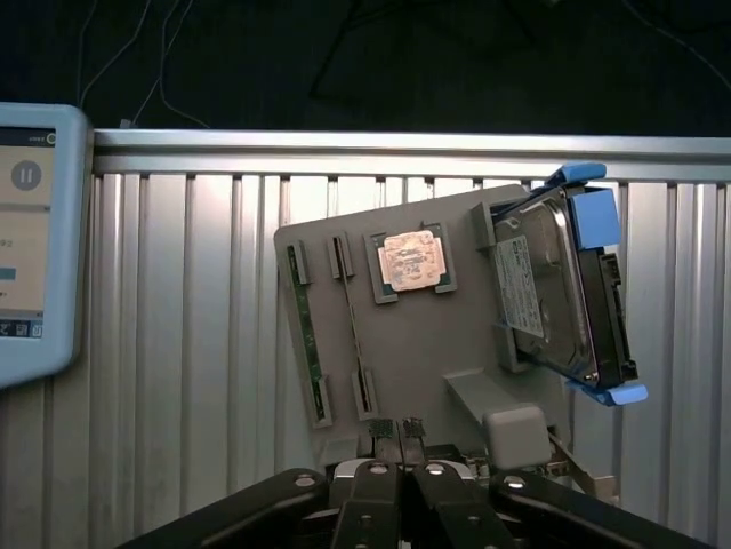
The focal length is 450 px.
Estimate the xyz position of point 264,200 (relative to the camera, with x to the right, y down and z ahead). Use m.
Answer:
(-0.083, -0.066, 0.375)

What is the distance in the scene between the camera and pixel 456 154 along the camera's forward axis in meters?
0.370

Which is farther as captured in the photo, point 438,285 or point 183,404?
point 183,404

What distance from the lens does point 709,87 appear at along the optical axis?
1168mm

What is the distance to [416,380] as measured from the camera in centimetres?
36.2

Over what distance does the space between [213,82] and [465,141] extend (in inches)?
41.33

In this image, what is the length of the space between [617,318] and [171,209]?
0.335 metres

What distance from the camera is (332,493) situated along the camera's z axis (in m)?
0.102

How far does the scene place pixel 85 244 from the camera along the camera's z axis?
37.7 cm

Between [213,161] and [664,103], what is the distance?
1.265m

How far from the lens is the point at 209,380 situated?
373 millimetres

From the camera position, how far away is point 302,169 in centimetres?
37.3

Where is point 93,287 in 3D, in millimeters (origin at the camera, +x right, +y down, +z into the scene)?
(-229, 6, 377)

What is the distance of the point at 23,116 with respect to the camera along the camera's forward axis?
0.346 metres

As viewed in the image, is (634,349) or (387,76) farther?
(387,76)

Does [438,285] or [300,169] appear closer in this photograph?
[438,285]

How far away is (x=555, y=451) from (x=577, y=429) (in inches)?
3.23
